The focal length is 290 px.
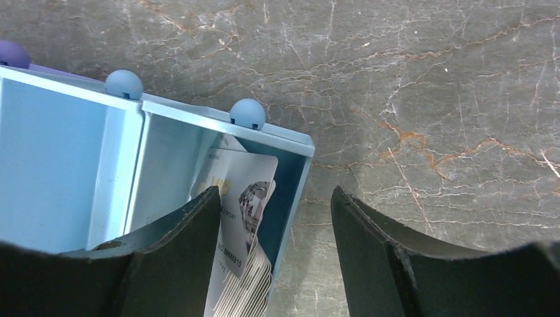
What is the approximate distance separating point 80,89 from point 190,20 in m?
0.096

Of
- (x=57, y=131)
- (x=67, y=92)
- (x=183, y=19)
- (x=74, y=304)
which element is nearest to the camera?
(x=74, y=304)

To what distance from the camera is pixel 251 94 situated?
0.190m

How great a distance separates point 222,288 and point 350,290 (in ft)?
0.189

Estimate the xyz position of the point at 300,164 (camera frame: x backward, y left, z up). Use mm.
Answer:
(-125, -10, -2)

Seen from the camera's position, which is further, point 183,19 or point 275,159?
point 183,19

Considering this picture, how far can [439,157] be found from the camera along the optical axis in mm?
180

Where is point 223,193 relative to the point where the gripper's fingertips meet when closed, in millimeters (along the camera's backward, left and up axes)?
(0, 27, -1)

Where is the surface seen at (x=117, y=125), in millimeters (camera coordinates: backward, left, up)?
(-202, 114, 24)

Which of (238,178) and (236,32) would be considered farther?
(236,32)

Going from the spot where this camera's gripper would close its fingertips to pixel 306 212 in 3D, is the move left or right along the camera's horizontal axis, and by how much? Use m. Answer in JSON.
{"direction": "right", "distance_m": 0.021}

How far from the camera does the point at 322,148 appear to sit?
189 mm

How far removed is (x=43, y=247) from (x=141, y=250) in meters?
0.163

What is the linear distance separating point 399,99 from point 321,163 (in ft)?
0.207

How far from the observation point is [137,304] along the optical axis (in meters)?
0.063

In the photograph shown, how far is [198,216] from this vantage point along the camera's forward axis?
106 millimetres

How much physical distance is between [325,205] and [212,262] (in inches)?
3.57

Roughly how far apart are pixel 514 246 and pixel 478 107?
93 mm

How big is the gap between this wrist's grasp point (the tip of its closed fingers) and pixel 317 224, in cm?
6.2

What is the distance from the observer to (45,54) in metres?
0.205

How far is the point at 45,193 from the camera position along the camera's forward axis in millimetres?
170

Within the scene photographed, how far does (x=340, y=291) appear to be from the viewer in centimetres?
20.2

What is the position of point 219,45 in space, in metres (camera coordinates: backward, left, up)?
(-0.188, 0.039, 0.075)

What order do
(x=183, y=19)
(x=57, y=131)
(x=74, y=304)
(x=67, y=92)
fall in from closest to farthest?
(x=74, y=304) < (x=67, y=92) < (x=57, y=131) < (x=183, y=19)

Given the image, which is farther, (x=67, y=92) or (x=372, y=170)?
(x=372, y=170)

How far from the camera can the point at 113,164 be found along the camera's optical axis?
206mm

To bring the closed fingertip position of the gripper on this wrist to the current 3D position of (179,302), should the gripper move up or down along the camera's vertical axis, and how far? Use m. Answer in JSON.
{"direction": "down", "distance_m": 0.027}
